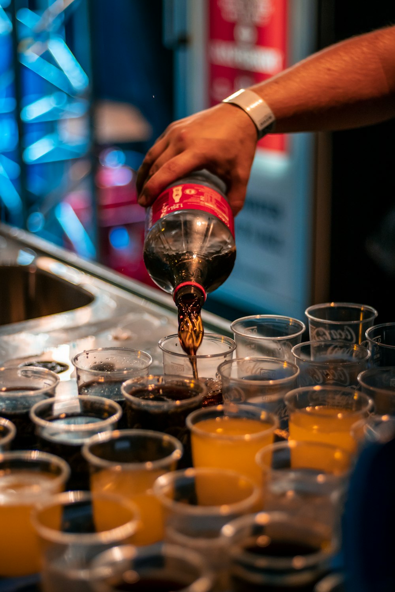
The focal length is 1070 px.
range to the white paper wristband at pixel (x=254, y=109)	118 cm
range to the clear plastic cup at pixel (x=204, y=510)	71 cm
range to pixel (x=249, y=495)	75 cm
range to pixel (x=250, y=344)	104 cm
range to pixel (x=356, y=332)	104 cm
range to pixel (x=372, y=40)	118 cm
